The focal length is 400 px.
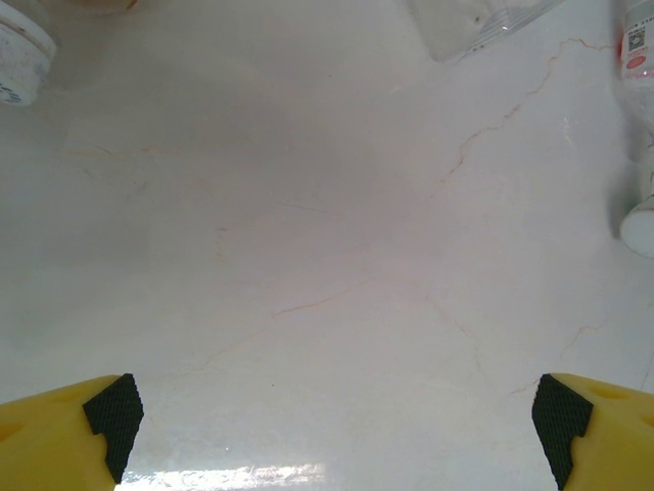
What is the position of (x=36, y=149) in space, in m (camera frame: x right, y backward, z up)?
(-0.100, -0.137, 0.033)

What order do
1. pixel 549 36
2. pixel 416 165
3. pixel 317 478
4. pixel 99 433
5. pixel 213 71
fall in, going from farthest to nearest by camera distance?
pixel 549 36, pixel 416 165, pixel 317 478, pixel 213 71, pixel 99 433

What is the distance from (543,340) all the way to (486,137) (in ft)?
0.458

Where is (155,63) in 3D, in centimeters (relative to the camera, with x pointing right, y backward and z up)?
(-6.7, -15.5, 7.0)

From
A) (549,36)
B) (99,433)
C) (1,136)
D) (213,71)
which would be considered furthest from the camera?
(549,36)

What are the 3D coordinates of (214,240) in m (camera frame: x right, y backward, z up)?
(-0.047, -0.165, 0.002)

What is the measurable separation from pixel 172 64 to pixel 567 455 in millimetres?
176

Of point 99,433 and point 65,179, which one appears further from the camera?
point 65,179

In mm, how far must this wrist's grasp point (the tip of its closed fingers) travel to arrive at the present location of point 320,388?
100

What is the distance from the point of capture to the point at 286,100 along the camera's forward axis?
0.181 m

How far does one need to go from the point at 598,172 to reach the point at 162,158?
1.001 ft

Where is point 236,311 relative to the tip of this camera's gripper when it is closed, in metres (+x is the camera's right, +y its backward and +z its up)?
(-0.040, -0.076, 0.007)

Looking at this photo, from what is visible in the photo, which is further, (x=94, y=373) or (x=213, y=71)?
(x=213, y=71)

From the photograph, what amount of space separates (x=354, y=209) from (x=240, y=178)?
2.27 inches

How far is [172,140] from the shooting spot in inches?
6.20

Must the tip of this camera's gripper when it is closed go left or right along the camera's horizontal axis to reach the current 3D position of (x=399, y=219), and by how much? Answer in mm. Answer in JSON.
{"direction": "right", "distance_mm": 36}

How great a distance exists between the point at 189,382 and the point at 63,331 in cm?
4.9

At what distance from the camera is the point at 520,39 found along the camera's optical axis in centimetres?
25.8

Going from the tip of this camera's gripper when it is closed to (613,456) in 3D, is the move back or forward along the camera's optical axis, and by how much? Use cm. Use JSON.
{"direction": "back", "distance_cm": 2.5}

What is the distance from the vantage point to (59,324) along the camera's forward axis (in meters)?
0.140

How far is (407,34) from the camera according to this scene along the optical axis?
0.213 meters

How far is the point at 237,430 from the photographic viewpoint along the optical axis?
169 millimetres

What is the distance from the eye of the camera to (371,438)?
202mm

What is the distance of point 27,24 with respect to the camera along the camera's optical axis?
101 mm

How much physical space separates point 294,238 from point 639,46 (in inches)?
11.80

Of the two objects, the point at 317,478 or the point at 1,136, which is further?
the point at 317,478

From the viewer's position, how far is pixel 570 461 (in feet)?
0.263
